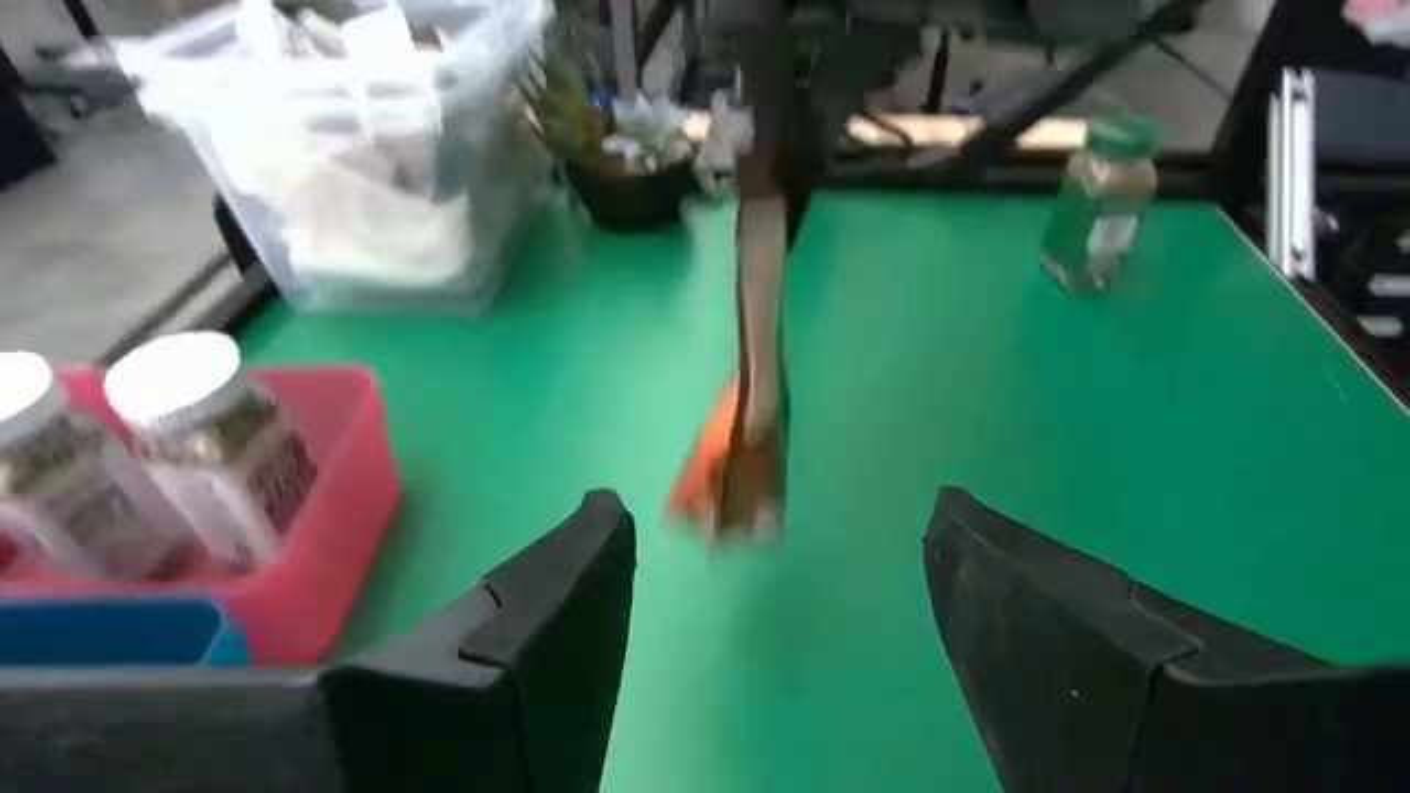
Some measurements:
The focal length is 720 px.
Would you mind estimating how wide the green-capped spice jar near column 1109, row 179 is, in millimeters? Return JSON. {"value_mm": 53}
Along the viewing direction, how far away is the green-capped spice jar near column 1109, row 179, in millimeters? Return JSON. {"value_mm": 466}
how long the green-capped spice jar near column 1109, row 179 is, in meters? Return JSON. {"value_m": 0.115}
